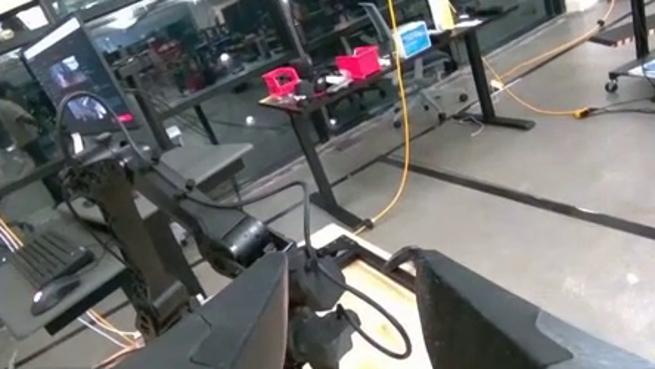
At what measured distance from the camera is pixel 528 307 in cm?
7.7

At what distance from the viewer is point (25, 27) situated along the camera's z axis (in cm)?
324.2

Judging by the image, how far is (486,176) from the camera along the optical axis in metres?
2.89

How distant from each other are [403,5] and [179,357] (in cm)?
432.2

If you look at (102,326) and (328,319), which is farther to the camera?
(102,326)

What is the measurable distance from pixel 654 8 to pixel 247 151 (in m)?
4.28

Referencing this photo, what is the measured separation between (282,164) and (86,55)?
295.4 cm

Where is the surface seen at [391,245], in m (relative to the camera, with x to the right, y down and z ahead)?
(0.341, 0.328, 2.572)

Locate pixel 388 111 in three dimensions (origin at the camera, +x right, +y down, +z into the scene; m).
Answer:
(0.586, -0.702, 4.644)

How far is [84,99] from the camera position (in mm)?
1369

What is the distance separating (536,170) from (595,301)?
1125 millimetres

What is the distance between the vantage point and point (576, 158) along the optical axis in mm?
2725

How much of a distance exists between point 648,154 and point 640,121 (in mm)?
405

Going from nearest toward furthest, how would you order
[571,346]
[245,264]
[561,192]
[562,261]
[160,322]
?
1. [571,346]
2. [245,264]
3. [160,322]
4. [562,261]
5. [561,192]

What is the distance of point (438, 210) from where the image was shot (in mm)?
2732

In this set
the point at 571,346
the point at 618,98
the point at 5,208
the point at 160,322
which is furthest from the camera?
the point at 5,208

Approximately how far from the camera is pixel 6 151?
3347 millimetres

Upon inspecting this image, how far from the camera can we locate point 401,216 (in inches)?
111.22

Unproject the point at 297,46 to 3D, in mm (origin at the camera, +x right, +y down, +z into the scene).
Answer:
(-243, -1096, 3811)

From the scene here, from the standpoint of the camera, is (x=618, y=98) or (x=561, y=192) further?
(x=618, y=98)

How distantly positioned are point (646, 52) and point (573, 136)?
95.8 cm

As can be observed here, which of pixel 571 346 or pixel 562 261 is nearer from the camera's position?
pixel 571 346

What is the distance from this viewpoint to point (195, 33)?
369.7 centimetres
